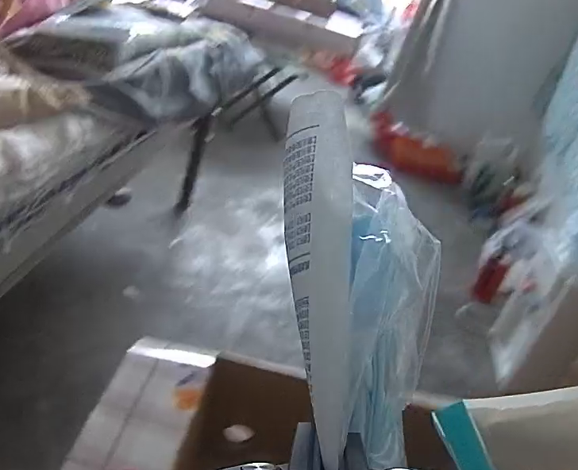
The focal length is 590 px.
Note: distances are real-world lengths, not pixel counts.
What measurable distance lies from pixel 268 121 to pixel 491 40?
105.4 cm

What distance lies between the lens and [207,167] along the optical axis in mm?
1967

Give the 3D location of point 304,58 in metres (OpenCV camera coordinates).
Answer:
(0.085, -1.113, 3.647)

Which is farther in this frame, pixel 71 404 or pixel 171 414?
pixel 71 404

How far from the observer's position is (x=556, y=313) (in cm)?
120.5

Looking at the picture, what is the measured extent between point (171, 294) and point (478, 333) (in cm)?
82.5

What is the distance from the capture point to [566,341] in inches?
46.92

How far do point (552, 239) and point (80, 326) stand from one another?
3.565ft

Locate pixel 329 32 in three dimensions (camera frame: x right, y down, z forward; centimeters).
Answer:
(16.8, -90.2, 254.2)

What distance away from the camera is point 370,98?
116.15 inches

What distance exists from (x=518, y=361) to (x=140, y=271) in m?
0.910

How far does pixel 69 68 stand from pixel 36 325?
1.730ft

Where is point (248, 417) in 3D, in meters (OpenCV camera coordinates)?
(-0.032, 0.138, 0.441)

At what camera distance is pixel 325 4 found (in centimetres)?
266.6

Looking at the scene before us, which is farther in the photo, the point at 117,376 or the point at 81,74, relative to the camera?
the point at 81,74

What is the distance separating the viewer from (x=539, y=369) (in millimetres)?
1251

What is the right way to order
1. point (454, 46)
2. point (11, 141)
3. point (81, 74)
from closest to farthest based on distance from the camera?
1. point (11, 141)
2. point (81, 74)
3. point (454, 46)

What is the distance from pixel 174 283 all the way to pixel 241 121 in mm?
1234

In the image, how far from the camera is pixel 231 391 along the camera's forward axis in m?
0.432

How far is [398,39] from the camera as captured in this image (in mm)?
2849

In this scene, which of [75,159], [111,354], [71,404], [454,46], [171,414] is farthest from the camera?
[454,46]

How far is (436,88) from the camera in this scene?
2.612m

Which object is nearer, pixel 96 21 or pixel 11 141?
pixel 11 141
